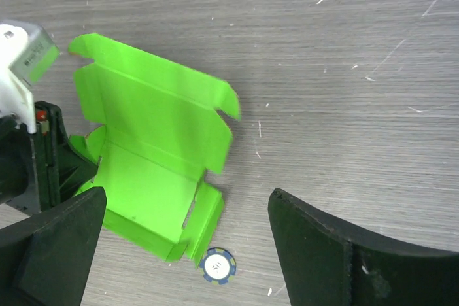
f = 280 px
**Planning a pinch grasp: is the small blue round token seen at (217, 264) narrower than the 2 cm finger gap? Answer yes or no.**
no

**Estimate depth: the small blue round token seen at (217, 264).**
30 cm

